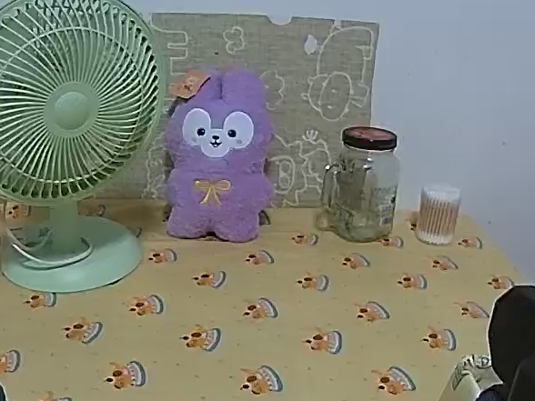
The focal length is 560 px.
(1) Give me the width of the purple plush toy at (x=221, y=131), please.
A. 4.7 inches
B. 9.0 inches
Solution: A
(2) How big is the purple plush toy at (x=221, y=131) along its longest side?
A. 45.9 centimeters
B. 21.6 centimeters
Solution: B
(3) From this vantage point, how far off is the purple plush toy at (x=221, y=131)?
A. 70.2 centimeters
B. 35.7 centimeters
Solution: A
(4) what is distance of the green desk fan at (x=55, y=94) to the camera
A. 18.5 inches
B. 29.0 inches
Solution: A
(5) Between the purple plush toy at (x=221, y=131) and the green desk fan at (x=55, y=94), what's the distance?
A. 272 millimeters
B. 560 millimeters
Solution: A
